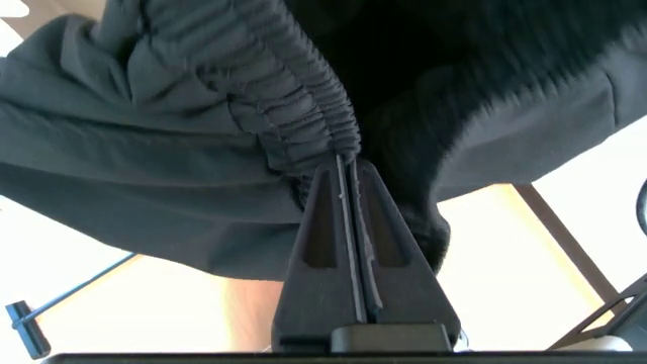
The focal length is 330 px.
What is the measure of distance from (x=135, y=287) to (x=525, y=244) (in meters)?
1.485

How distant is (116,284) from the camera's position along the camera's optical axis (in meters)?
1.115

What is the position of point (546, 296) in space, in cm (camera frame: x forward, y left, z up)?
(127.4, -88.8, -45.0)

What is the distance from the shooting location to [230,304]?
1.129 meters

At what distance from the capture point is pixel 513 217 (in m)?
1.364

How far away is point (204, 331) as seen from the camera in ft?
3.579

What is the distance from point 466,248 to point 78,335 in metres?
1.397

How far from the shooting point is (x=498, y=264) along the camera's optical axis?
129.2cm

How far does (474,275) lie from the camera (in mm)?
1265

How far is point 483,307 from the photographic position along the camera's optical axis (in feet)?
4.035

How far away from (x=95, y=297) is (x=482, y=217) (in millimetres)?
1459

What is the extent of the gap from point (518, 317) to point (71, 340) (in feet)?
5.107

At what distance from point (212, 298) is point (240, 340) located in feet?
0.546

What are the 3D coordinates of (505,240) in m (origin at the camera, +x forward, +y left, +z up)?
(1.329, -0.758, -0.237)

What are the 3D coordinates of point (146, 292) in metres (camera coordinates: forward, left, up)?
(1.120, 0.591, -0.379)

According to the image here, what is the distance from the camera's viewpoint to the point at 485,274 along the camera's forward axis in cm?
127.2

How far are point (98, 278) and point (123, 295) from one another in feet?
0.342

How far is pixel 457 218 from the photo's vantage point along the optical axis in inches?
51.91
